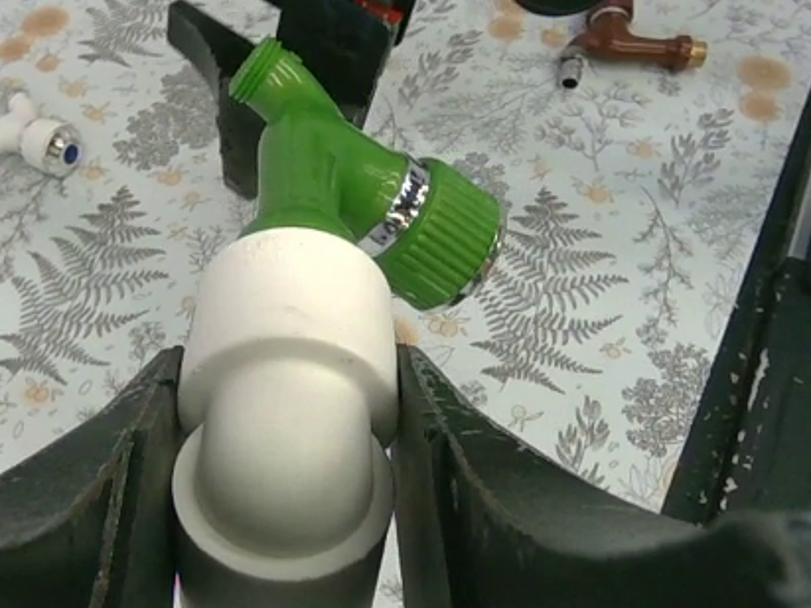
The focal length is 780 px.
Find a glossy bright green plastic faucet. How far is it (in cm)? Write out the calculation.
Pixel: (417, 216)
Edge pixels: (262, 138), (474, 290)
Apparent span = sqrt((474 - 262)^2 + (290 - 138)^2) = 261 px
Actual span: about 6.9 cm
Depth = focal length * actual span / apparent span = 780 * 6.9 / 261 = 20.6 cm
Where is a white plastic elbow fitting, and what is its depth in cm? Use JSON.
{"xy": [289, 360], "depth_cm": 11.7}
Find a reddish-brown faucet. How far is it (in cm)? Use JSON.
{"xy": [604, 38], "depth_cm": 59.8}
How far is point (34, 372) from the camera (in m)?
0.478
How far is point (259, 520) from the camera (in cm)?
10.6
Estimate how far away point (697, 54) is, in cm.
58.7
